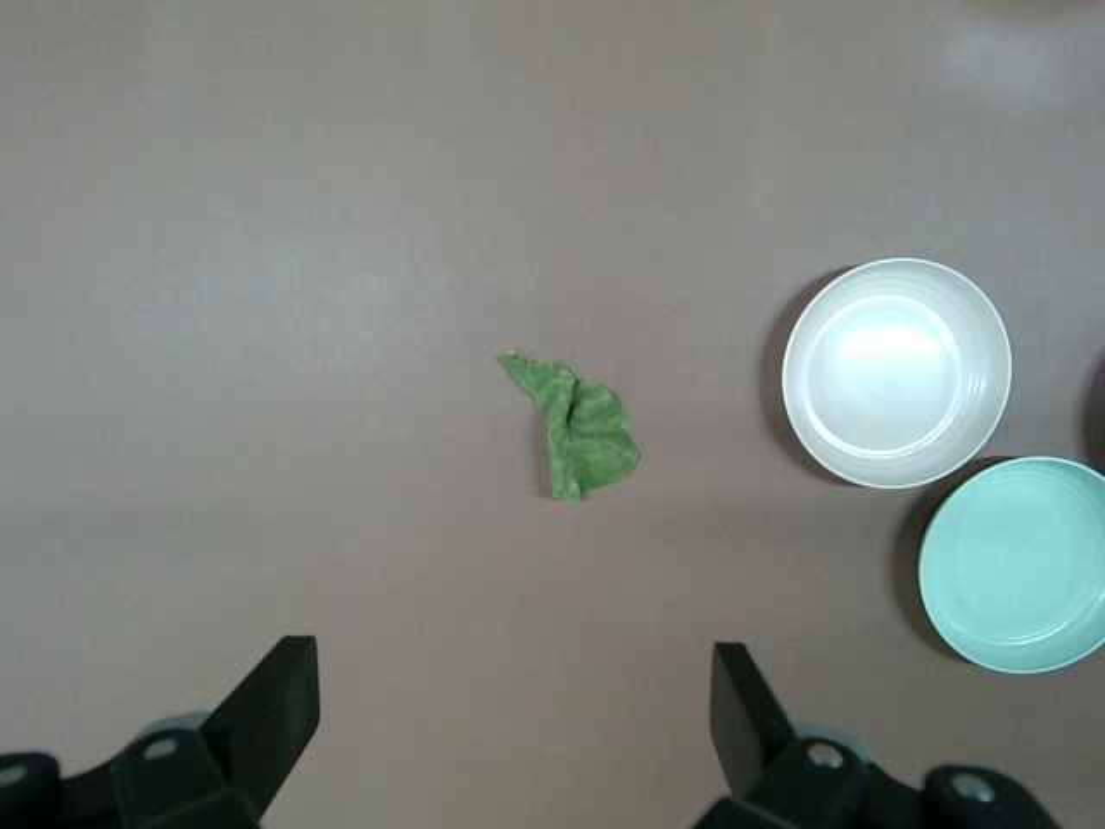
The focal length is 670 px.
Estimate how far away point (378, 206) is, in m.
0.580
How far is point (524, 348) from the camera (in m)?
0.593
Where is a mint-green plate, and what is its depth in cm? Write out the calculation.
Location: (1014, 543)
Opposite edges: (1011, 460), (1011, 672)
Apparent size = 672 - 460 = 212 px
Physical size ≈ 19.6 cm
Depth = focal length · physical size / apparent size = 670 · 19.6 / 212 = 61.9 cm
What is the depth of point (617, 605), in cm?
61.7
